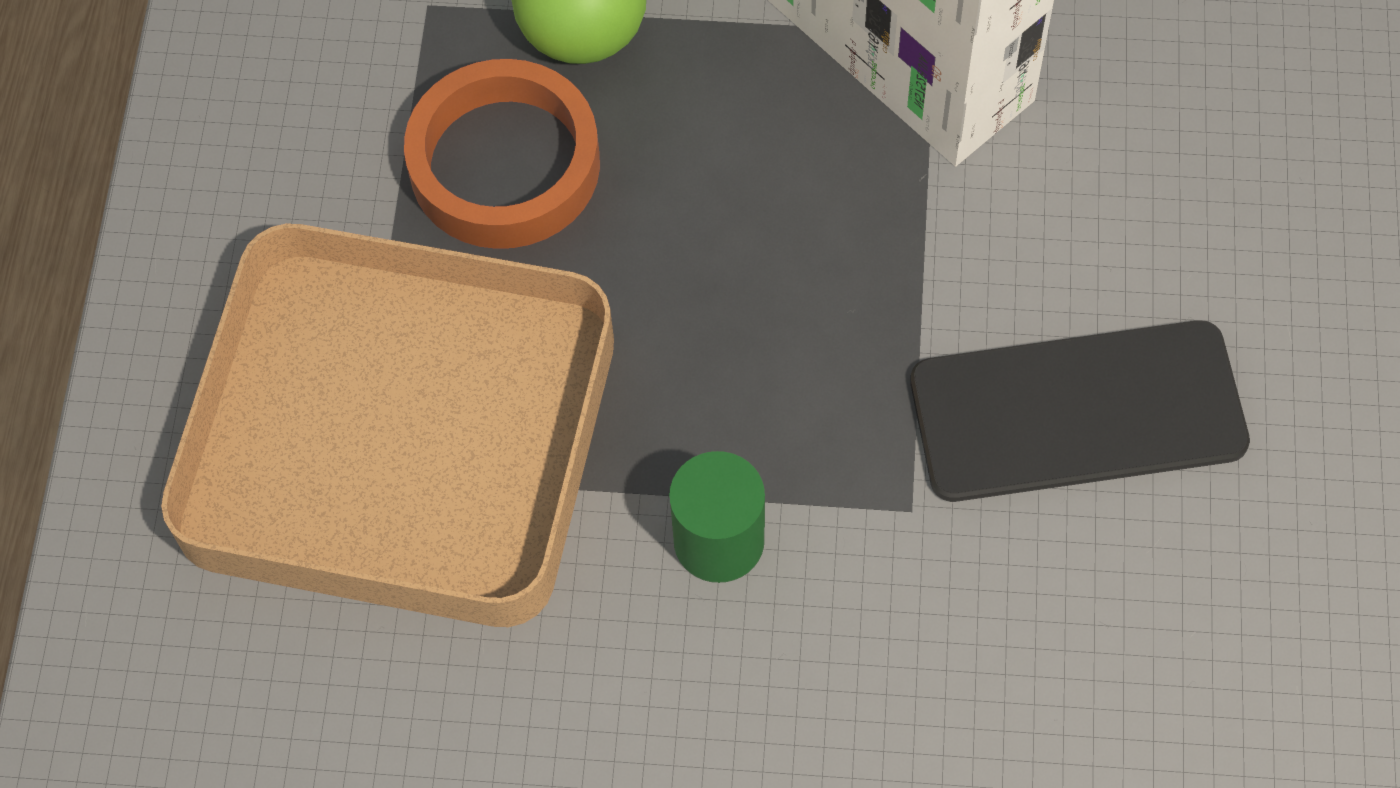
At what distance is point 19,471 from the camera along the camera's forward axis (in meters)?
2.122

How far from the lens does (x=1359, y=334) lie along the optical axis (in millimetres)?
1179

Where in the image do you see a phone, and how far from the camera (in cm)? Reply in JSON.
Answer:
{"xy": [1078, 410], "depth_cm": 115.5}

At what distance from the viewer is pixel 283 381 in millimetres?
1177

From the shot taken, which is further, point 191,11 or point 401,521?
point 191,11

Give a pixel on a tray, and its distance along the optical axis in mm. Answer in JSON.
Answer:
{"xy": [392, 424], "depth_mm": 1166}

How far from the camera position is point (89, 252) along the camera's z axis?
2.214m

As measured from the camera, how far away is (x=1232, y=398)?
115.6 cm

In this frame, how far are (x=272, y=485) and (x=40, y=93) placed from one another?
1254mm

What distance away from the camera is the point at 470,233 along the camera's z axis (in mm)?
1200

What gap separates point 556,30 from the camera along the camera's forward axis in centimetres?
121.0

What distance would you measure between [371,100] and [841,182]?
247 mm

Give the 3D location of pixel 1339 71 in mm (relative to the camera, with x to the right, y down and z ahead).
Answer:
(329, -166, 1243)

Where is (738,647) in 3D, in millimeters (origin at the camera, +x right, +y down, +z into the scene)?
(18, 117, 1118)

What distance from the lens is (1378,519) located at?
44.78 inches

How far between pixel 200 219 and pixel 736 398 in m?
0.289

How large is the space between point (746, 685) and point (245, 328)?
307mm

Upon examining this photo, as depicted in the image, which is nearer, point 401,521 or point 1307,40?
point 401,521

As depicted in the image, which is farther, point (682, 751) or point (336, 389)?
point (336, 389)
